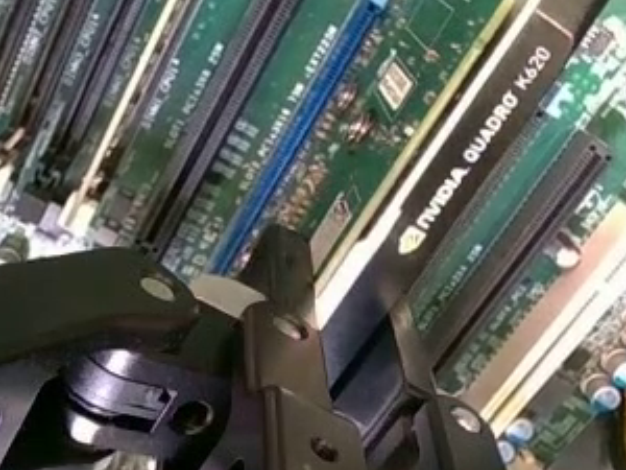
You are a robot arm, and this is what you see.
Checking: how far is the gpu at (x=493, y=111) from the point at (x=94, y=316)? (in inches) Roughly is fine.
Approx. 3 in
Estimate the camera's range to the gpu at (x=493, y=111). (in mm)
Approx. 130 mm
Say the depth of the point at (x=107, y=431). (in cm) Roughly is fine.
Approx. 11 cm
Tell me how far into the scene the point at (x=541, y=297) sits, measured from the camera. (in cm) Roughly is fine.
Approx. 22 cm
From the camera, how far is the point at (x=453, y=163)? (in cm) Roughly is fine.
Approx. 13 cm
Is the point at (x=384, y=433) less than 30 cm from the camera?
Yes
